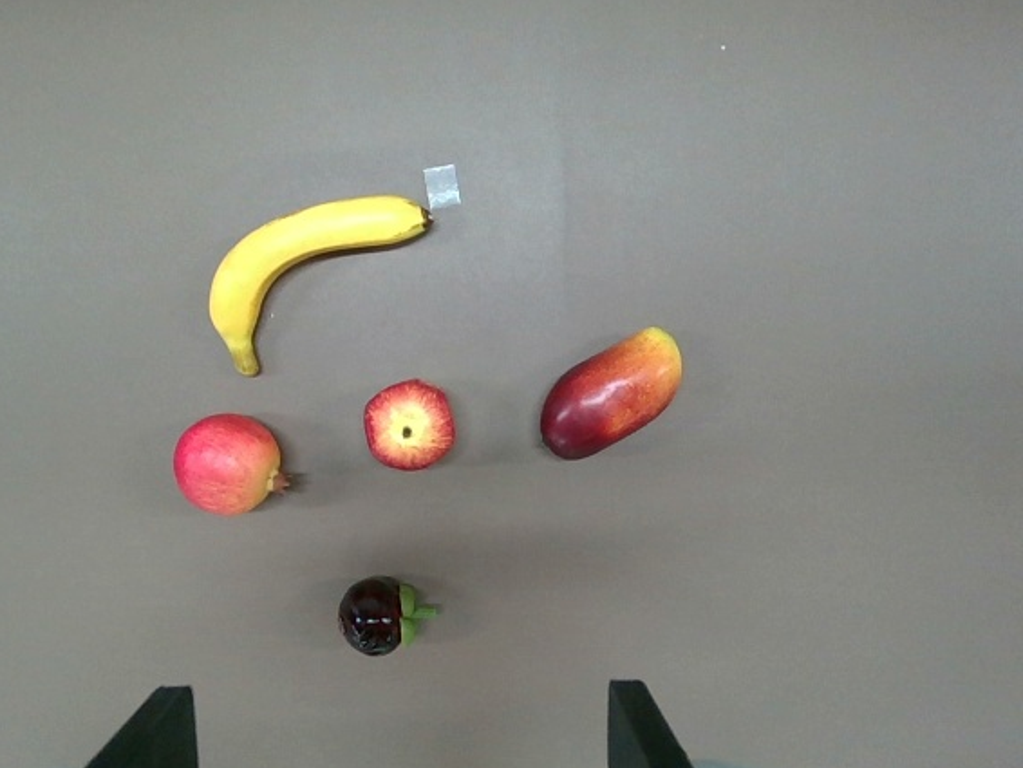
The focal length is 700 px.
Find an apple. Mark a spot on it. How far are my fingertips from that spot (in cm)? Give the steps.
Where the fingertips would meet: at (406, 699), depth ≈ 16.4 cm
Apple: at (411, 430), depth ≈ 50.1 cm
Forward = object depth - fingertip depth = 50.1 - 16.4 = 33.7 cm
Right of the fingertips ≈ -1.8 cm
Down from the fingertips ≈ -6.5 cm
Total distance = sqrt(forward^2 + right^2 + down^2) = sqrt(33.7^2 + (-1.8)^2 + (-6.5)^2) = 34.4 cm
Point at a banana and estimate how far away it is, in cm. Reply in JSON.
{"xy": [378, 219], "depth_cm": 50.8}
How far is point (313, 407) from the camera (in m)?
0.565
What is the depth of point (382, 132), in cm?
52.4
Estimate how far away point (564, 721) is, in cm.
61.1
